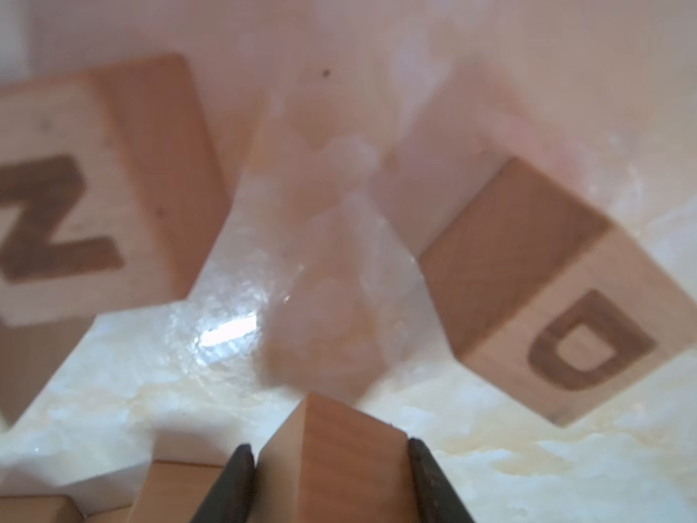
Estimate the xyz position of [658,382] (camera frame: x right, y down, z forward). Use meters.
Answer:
(0.089, 0.033, 0.111)

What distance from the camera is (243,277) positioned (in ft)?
0.276

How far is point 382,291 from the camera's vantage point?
0.088 meters

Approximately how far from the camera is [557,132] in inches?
2.89

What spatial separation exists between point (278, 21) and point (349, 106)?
18 millimetres

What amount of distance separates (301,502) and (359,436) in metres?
0.020

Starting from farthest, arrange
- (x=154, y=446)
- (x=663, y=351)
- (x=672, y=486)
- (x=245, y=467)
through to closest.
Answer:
(x=672, y=486)
(x=154, y=446)
(x=245, y=467)
(x=663, y=351)

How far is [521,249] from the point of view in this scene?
0.205 ft

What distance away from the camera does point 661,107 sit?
0.073 m

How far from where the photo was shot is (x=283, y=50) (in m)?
0.062

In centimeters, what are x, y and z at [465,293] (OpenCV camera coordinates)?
(2.1, 0.5, 6.8)

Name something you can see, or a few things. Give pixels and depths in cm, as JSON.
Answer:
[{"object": "green-lettered block", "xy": [343, 499], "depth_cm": 7.3}]

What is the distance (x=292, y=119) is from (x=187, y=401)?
0.270ft

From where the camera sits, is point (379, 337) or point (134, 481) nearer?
point (379, 337)

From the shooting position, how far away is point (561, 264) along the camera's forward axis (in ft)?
0.180

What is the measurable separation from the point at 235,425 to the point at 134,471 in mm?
44

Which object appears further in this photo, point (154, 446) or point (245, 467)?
point (154, 446)

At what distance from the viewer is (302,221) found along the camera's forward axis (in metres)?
0.078
